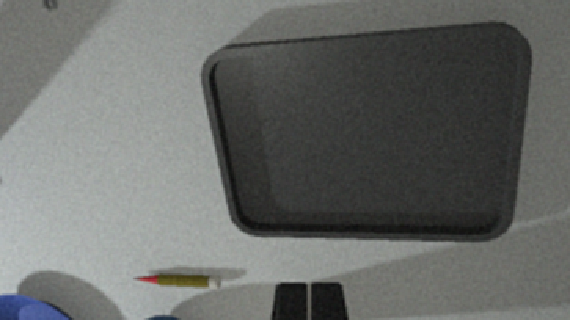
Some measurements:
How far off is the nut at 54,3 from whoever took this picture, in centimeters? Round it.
39 centimeters
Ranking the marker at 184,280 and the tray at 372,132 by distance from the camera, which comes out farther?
the marker
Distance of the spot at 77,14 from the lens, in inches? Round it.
15 inches
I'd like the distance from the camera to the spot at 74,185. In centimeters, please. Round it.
46 centimeters
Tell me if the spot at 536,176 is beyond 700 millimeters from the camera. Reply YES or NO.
NO
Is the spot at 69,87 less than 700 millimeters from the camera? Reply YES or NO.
YES
